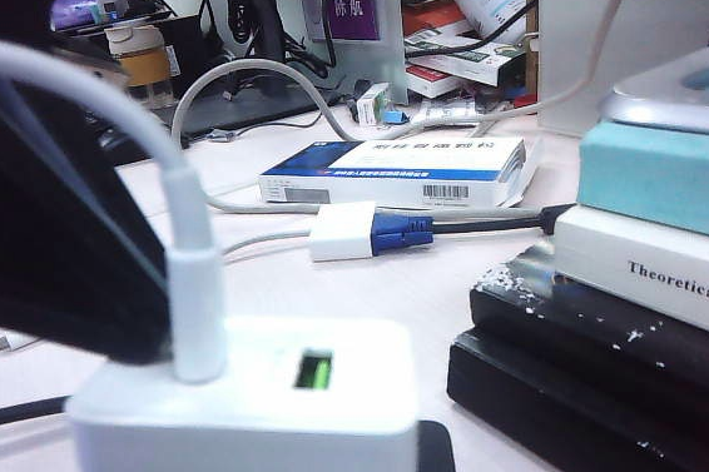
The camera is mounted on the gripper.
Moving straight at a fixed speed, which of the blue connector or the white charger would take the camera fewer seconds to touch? the white charger
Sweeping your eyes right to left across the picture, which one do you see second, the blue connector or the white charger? the white charger
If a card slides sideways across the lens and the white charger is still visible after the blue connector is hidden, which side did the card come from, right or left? right
